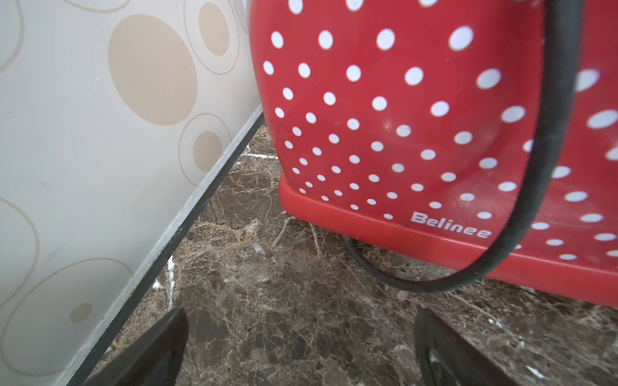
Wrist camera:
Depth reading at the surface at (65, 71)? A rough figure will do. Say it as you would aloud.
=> One hundred eighty-one millimetres
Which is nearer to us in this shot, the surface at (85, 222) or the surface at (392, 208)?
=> The surface at (392, 208)
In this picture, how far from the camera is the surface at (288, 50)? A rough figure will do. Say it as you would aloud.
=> One hundred three millimetres
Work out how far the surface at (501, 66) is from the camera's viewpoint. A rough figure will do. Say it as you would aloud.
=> Seventy-seven millimetres
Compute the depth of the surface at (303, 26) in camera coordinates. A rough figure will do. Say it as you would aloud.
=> Ninety-three millimetres
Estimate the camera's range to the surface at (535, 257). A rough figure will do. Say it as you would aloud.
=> One hundred forty millimetres
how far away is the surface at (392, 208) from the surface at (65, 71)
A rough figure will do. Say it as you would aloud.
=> Two hundred seventy-nine millimetres
